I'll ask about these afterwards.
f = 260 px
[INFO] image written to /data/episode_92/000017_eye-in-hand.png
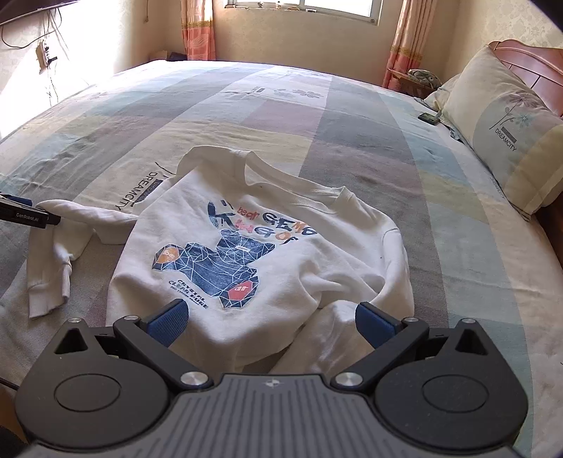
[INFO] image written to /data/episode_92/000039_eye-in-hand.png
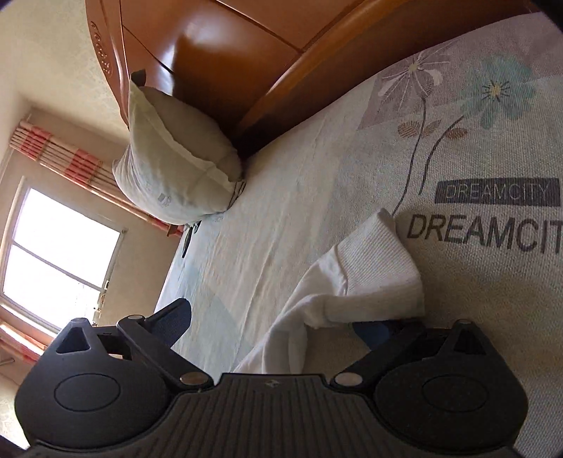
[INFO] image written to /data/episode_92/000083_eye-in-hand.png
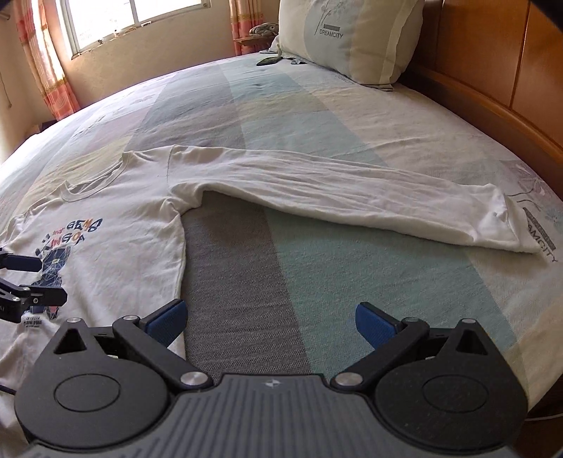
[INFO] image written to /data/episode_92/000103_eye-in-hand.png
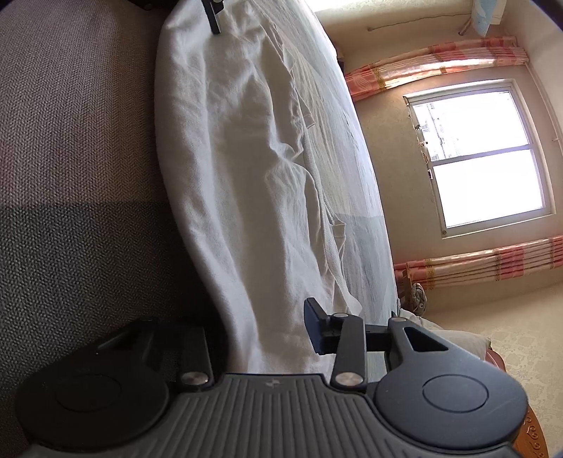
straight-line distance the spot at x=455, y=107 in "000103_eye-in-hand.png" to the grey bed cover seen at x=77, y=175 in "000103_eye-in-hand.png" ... 286.1 centimetres
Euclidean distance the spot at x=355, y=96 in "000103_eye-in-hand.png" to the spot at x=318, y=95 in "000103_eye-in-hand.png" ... 206.3 centimetres
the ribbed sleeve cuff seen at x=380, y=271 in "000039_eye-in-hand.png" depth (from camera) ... 11.0 centimetres
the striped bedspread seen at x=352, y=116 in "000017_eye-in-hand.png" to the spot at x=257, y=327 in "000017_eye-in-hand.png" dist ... 69.4 centimetres
